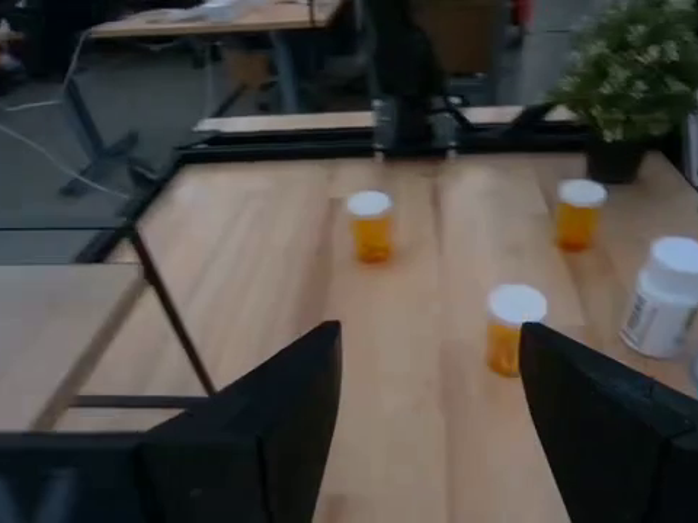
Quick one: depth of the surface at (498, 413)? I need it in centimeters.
about 35.5 centimeters
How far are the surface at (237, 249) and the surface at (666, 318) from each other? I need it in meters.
about 0.447 meters
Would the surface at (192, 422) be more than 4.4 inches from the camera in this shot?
no
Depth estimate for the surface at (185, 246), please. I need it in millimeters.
about 591 millimeters
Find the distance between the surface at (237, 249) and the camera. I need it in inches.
about 22.5 inches
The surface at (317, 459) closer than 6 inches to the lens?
yes
